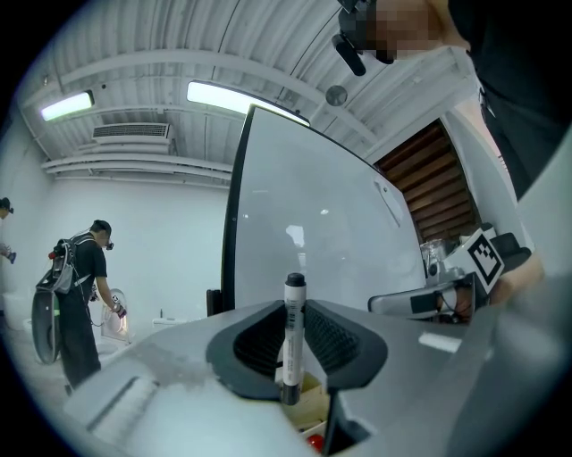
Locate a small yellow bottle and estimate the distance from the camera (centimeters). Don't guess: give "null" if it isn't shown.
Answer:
null
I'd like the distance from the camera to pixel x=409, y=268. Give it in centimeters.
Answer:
~52.7 centimetres
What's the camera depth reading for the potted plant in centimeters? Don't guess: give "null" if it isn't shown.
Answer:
null
